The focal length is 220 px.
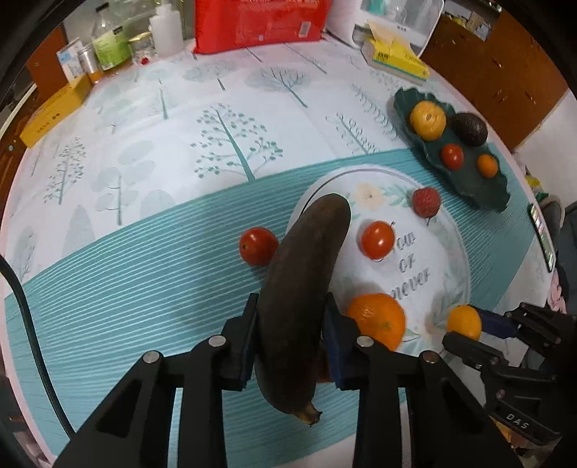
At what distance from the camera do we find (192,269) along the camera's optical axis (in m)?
0.151

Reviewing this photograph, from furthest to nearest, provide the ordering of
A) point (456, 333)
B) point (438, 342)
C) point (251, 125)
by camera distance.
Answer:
point (251, 125)
point (438, 342)
point (456, 333)

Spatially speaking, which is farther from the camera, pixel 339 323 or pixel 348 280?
pixel 348 280

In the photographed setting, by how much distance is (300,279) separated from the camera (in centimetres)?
10.0

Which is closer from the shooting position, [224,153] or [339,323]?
[339,323]

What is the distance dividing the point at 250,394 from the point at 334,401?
61mm

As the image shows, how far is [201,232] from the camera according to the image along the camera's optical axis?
161 millimetres

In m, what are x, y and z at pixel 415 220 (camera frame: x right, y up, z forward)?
(0.126, 0.023, 0.190)

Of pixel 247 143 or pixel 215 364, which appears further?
pixel 247 143

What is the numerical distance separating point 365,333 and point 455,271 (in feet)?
0.457

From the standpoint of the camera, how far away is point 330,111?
23.1cm

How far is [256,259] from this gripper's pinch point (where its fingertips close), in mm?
33

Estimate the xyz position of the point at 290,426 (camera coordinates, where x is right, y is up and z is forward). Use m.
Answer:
(0.003, -0.131, 0.119)

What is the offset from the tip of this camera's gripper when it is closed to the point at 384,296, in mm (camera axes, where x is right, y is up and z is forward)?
(63, 1, 1)

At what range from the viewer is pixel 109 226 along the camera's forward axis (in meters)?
0.152

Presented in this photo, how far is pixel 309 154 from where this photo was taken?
0.656 ft

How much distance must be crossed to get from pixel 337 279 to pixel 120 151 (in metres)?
0.260

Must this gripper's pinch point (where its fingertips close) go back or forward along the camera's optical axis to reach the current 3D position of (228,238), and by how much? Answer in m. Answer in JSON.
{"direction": "forward", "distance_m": 0.032}

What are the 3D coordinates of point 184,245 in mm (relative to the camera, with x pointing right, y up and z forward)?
(-78, -1, 156)

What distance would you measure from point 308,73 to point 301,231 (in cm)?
29.3

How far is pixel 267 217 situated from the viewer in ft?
0.564

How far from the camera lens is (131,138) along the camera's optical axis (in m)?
0.188

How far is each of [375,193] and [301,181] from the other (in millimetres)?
71

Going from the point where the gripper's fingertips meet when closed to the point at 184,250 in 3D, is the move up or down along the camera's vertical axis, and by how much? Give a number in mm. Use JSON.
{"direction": "up", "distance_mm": 30}

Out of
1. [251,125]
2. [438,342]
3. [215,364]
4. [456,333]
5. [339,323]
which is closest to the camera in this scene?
[215,364]

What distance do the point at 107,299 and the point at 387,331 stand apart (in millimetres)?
208

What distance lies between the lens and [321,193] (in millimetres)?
185
